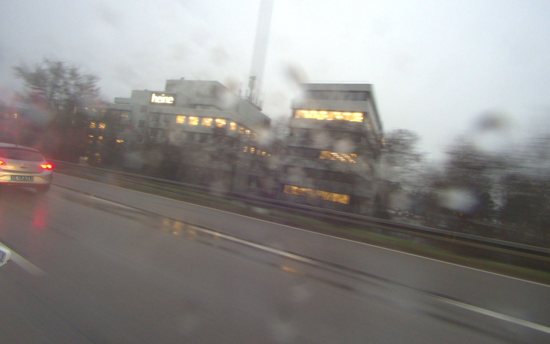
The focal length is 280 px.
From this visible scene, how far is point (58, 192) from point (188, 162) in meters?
36.7

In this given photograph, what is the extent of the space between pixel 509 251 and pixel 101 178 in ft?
67.8

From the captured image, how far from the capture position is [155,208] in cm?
992

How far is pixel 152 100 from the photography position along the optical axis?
67.4 metres

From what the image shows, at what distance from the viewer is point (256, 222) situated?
9860 mm

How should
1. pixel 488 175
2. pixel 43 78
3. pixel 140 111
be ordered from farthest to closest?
1. pixel 140 111
2. pixel 43 78
3. pixel 488 175

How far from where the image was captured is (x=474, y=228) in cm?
1017

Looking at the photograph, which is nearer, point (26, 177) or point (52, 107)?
point (26, 177)

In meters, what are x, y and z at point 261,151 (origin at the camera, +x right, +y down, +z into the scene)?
(-1.84, -3.32, 34.52)

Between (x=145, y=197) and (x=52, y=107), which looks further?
(x=52, y=107)

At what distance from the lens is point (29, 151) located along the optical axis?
26.9 feet

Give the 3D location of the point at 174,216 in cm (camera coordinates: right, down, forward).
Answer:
(-320, 111, 885)

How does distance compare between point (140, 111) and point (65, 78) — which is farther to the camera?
point (140, 111)

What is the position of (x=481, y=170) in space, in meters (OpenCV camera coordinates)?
(7.65, -0.31, 10.51)

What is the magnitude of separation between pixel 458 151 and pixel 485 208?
8.64ft

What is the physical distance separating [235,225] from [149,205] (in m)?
3.71

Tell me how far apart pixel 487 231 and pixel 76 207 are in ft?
48.8

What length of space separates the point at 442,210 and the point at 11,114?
14.5 metres

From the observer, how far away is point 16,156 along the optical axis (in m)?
7.95

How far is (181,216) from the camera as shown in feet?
29.7

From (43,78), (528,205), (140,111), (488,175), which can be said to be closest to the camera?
(528,205)

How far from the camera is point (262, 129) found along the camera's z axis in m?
34.4

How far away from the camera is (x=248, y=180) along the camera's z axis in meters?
39.6
